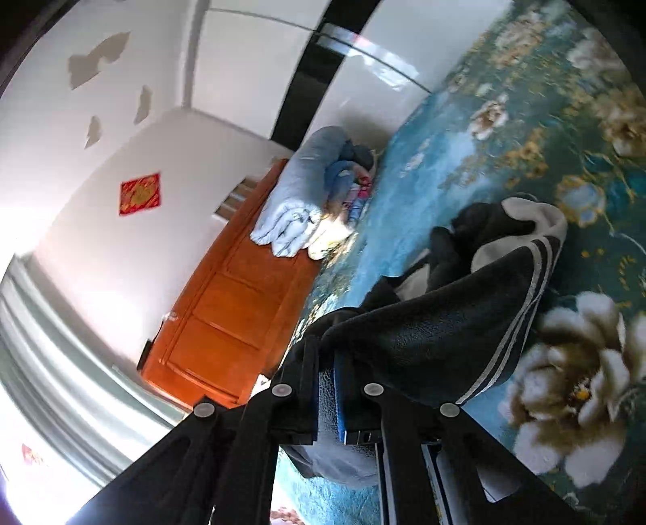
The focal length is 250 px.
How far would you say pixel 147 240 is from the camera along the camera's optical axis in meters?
1.27

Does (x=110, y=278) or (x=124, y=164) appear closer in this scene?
(x=110, y=278)

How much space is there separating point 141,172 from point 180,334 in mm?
1334

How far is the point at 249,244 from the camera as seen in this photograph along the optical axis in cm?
135.1

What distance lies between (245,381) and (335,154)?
49.24 inches

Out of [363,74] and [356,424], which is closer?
[356,424]

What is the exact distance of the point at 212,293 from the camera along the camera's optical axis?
1186mm

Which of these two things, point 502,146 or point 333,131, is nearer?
point 502,146

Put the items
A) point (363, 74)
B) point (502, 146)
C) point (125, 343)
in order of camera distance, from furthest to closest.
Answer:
point (363, 74)
point (125, 343)
point (502, 146)

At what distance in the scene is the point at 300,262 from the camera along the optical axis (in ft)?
4.63

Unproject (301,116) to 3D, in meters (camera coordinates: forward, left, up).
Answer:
(1.625, 0.161, 1.248)

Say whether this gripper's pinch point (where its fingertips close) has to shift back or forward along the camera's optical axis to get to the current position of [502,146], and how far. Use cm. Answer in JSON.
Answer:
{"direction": "forward", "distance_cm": 19.2}

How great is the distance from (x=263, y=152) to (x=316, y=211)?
1.22 meters

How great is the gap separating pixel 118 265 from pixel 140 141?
1.20 m

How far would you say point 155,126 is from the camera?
1578mm

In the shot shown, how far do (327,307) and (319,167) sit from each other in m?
0.66

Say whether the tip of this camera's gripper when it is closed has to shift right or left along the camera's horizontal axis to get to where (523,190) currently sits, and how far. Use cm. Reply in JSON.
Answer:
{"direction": "right", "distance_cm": 28.6}

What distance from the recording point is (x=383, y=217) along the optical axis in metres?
0.83

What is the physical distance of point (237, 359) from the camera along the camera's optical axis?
109.5cm

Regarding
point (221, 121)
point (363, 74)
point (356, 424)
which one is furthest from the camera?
point (221, 121)

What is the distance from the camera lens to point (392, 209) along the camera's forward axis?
0.78 m

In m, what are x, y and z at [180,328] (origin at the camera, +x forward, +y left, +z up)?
(1.065, 0.703, -0.255)

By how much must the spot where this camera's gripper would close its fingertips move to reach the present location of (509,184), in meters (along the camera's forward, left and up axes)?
(0.157, -0.292, 0.182)

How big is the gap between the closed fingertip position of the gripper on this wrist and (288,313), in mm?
1169

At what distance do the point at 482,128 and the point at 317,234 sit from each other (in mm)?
929

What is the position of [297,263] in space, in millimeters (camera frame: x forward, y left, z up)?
(1405, 143, 79)

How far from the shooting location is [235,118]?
1.76 m
